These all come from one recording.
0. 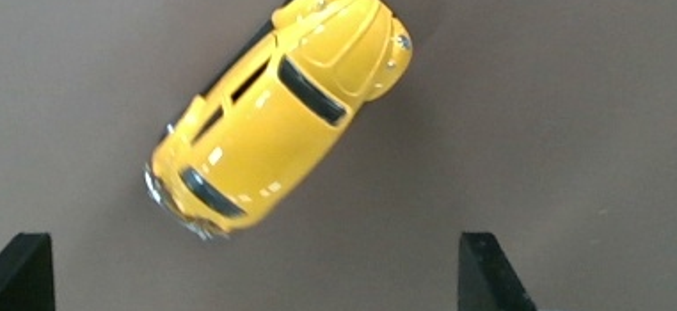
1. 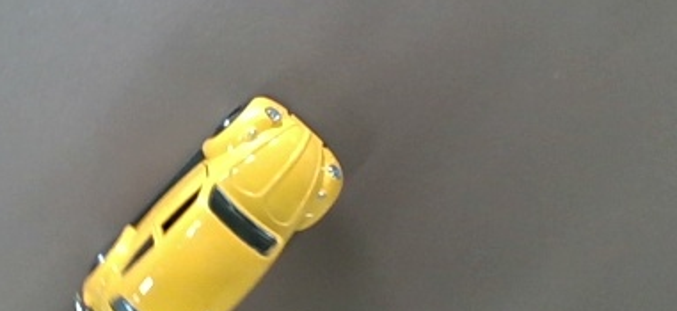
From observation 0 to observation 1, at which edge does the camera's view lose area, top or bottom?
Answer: bottom
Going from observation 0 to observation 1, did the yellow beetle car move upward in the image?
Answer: no
